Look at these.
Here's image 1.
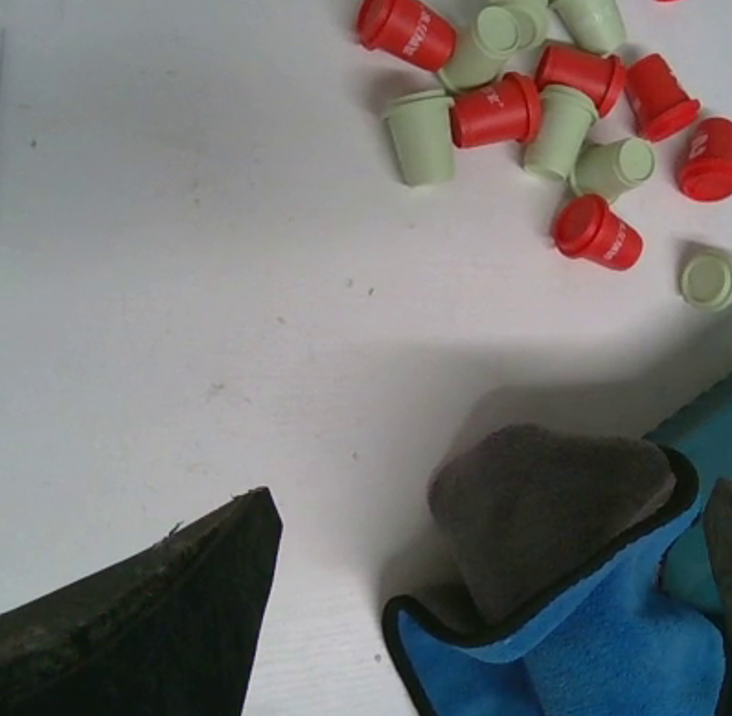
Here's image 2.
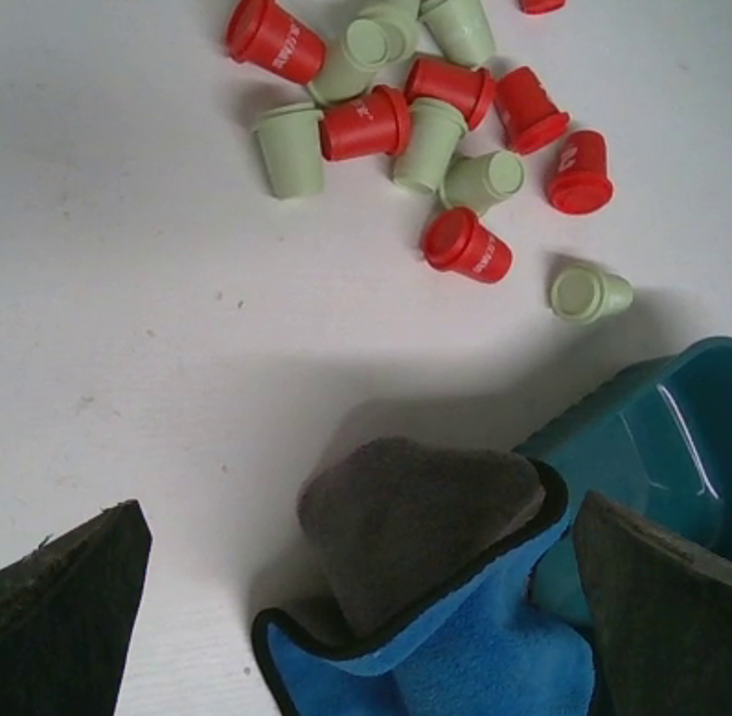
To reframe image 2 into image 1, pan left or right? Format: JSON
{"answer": "left"}
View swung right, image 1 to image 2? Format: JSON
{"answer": "yes"}
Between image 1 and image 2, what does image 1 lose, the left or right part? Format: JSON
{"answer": "right"}
